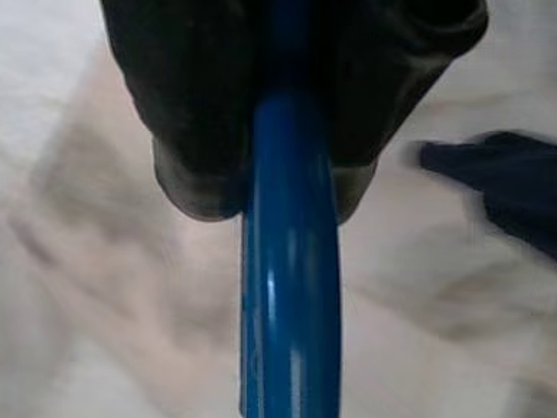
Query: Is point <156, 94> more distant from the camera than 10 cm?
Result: no
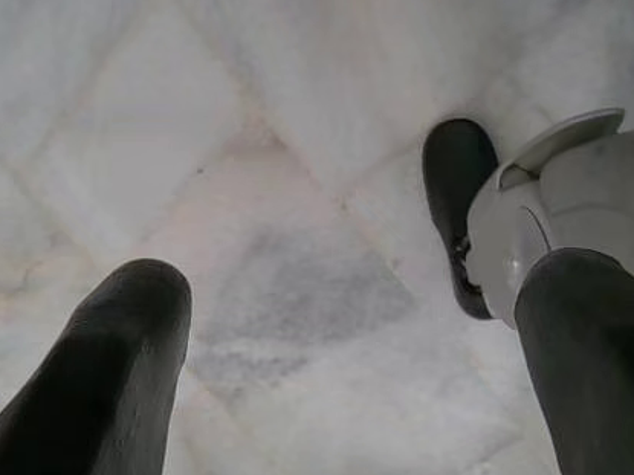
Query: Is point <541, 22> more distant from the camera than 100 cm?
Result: no
